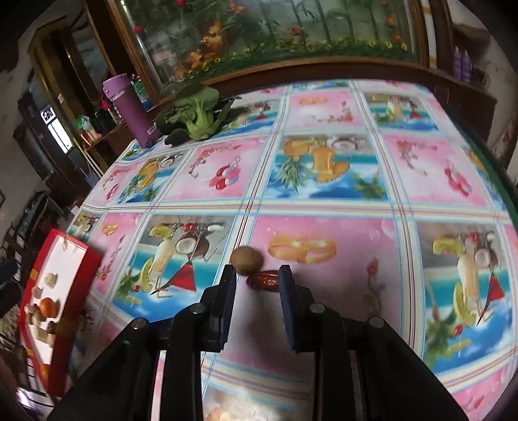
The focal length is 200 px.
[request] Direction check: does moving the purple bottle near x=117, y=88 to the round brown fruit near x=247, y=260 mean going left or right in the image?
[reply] right
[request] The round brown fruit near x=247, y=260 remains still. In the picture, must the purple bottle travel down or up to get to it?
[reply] down
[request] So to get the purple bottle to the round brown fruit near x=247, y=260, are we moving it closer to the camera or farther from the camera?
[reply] closer
